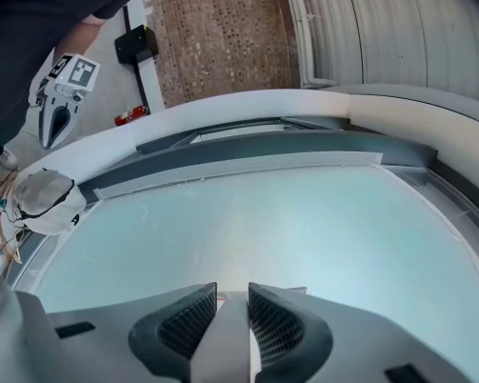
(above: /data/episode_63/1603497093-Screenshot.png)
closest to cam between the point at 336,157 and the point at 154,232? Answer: Going with the point at 154,232.
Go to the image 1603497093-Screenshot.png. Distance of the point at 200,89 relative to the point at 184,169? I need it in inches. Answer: About 92.0 inches, straight-line.
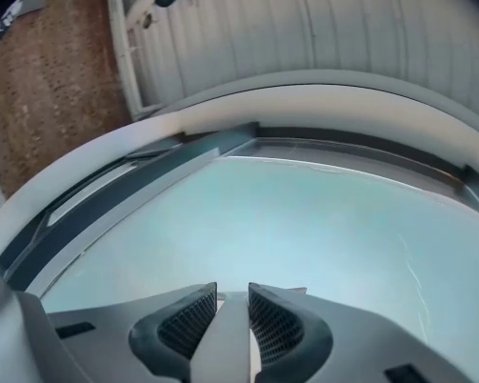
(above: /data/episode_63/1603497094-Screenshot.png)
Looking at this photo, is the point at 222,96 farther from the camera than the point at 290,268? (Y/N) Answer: Y
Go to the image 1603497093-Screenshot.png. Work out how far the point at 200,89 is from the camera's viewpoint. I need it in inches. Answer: That's 83.5 inches.
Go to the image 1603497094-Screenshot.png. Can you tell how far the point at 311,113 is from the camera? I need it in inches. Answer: 34.7 inches or so.
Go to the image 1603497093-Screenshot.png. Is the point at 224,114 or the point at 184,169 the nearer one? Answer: The point at 184,169 is in front.
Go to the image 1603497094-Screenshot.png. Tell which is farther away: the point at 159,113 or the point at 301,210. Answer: I'd go with the point at 159,113.
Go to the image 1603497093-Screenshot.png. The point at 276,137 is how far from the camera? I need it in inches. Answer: 17.9 inches from the camera.
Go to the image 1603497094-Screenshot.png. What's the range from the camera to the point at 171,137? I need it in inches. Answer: Looks like 60.6 inches.
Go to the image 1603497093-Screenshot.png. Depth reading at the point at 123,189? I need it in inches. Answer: Somewhere near 20.8 inches.
